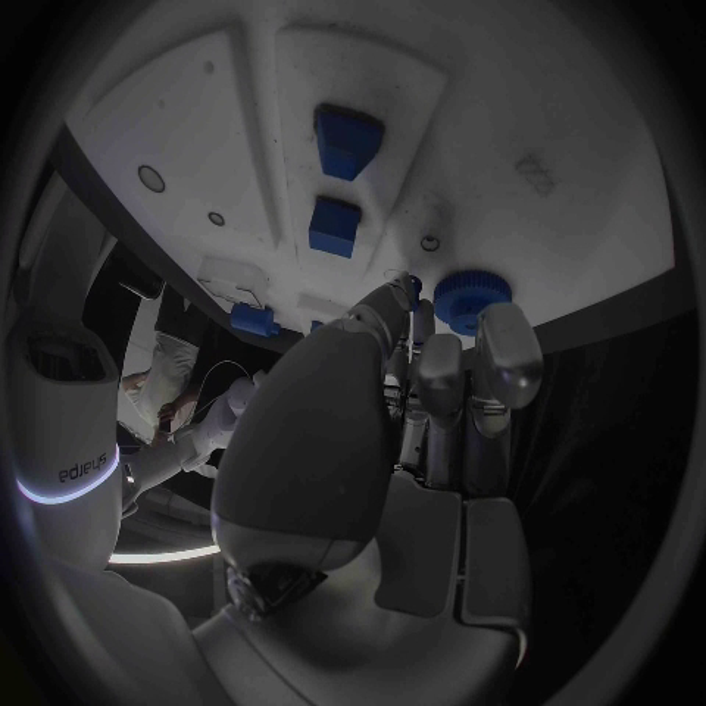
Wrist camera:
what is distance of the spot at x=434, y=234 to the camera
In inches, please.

approx. 3.8 in

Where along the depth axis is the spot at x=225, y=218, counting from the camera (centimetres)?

approx. 9.8 cm

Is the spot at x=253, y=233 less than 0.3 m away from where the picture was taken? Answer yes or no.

yes

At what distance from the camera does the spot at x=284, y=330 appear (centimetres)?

approx. 37.1 cm

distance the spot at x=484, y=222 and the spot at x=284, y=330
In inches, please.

approx. 14.0 in

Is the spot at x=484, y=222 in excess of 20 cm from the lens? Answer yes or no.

no

